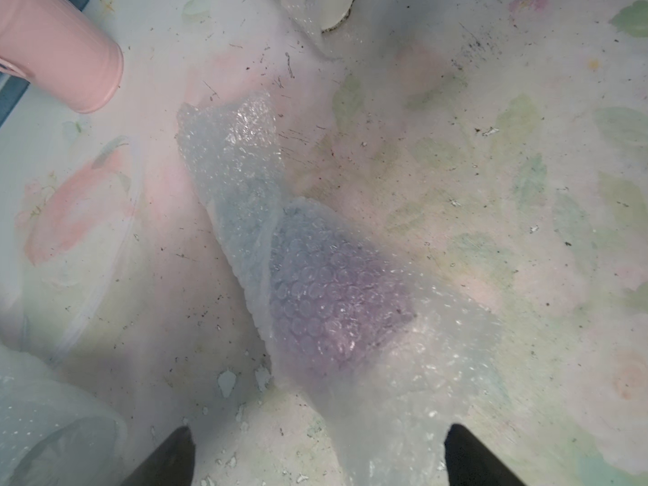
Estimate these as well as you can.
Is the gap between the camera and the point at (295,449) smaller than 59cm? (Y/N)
Y.
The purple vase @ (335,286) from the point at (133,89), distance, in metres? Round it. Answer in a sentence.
Going straight from the purple vase @ (335,286) to the point at (133,89) covers 0.34m.
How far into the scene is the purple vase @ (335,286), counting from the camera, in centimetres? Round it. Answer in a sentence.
The depth of the purple vase @ (335,286) is 17cm.
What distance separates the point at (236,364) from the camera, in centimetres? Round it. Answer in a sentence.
The point at (236,364) sits 27cm from the camera.
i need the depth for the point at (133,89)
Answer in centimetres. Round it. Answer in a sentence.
The camera is separated from the point at (133,89) by 35cm.
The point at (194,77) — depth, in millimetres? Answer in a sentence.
From the lens, the point at (194,77) is about 328mm away.
